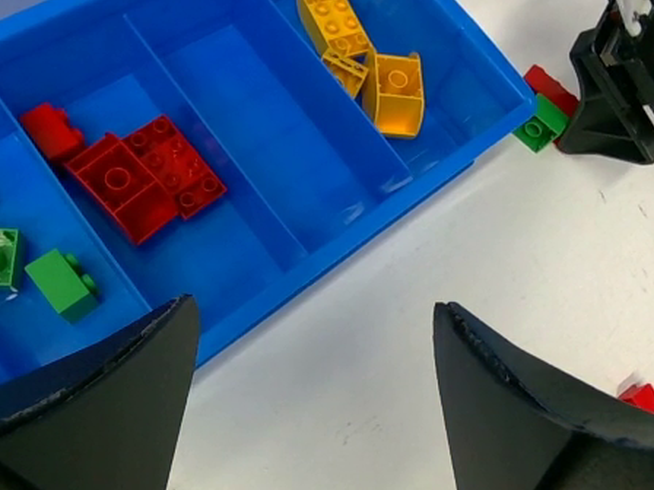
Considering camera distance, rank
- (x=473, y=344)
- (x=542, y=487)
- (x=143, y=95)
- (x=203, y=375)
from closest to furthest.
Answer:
(x=542, y=487) < (x=473, y=344) < (x=203, y=375) < (x=143, y=95)

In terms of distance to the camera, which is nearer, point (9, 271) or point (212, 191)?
point (9, 271)

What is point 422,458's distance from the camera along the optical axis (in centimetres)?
35.3

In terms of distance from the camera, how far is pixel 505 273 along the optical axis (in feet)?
1.324

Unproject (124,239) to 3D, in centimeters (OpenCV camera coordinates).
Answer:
(-12.2, -0.3, 34.7)

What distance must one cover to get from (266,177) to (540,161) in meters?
0.215

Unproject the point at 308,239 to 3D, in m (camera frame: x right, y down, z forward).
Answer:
(-0.012, -0.003, 0.375)

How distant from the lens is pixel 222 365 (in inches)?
13.57

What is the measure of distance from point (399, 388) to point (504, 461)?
28.2cm

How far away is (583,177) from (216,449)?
335 millimetres

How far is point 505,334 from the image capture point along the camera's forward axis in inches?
15.35

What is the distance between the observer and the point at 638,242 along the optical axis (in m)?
0.436

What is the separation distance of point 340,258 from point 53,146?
0.175 m

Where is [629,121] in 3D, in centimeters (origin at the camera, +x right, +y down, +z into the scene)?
(19.1, -7.8, 35.4)

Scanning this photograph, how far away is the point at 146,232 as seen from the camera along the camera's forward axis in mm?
327

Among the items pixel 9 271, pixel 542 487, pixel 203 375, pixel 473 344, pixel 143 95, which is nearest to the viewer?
pixel 542 487

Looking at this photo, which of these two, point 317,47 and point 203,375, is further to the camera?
point 317,47

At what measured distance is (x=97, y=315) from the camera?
331 mm

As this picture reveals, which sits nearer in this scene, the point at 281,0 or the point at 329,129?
the point at 329,129

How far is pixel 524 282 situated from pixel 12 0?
371 mm

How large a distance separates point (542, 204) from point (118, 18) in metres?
0.315

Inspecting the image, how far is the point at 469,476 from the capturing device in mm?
111

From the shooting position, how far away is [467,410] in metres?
0.112
